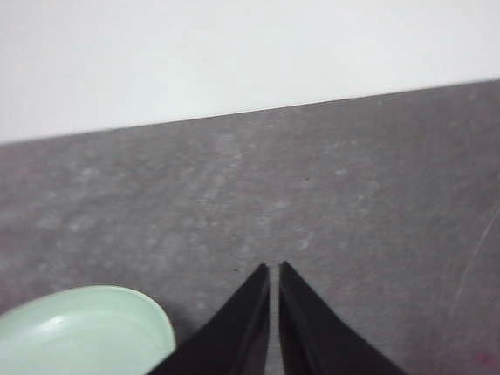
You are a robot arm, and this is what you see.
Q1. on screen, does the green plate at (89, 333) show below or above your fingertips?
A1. In the photo, the green plate at (89, 333) is below the fingertips.

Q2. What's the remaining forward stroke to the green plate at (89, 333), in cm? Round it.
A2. The axial distance from the jaws to the green plate at (89, 333) is 15 centimetres.

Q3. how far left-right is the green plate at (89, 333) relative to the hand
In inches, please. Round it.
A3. Lining my fingers up with the green plate at (89, 333) takes a sideways move of 6 inches left.

